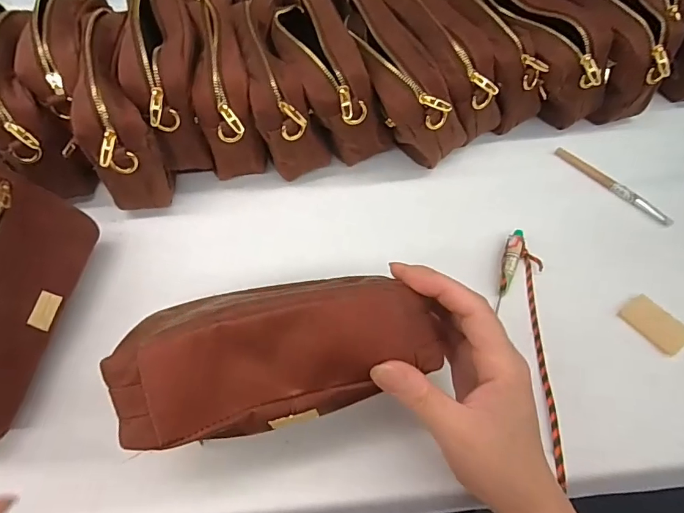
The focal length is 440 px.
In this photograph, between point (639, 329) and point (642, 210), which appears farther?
point (642, 210)

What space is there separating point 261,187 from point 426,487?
12.57 inches

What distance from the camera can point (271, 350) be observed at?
0.243 m

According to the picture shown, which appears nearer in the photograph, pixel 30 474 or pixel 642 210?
pixel 30 474

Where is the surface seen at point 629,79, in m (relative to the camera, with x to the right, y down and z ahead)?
(0.306, -0.189, 0.475)

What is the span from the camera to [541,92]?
469 millimetres

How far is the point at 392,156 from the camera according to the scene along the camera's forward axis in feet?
1.611

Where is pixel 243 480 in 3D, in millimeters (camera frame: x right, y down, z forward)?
(-72, 162, 324)

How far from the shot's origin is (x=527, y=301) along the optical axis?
0.383 metres

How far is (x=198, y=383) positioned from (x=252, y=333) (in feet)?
0.122

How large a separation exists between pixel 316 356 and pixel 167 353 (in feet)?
0.256

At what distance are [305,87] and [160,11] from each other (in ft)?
0.557

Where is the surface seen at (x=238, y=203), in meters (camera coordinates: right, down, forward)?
(-0.111, -0.057, 0.465)

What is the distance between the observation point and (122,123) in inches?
14.12

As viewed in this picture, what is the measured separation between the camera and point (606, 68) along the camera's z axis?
18.64 inches

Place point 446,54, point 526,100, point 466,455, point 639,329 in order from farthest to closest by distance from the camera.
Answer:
point 526,100 → point 446,54 → point 639,329 → point 466,455

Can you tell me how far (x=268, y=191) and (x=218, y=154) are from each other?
0.229 feet

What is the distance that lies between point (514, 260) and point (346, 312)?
0.698ft

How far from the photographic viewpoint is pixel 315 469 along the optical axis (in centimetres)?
33.0

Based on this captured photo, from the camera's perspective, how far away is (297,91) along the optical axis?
394mm

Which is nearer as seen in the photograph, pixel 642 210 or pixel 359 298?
pixel 359 298

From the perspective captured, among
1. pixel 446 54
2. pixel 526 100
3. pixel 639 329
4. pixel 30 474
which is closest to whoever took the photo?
pixel 30 474

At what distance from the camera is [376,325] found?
0.246 meters
